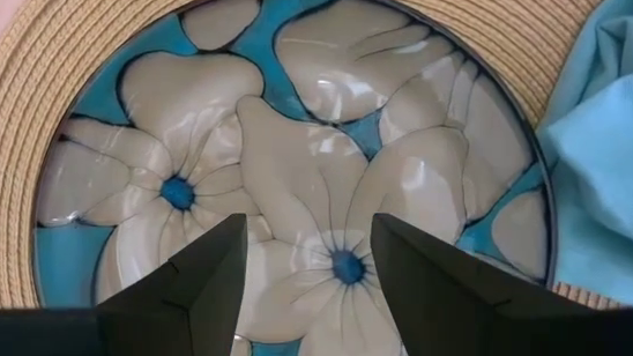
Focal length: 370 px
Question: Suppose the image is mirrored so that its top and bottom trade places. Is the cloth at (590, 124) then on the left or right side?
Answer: right

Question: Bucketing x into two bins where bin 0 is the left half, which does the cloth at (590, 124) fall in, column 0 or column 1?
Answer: column 1

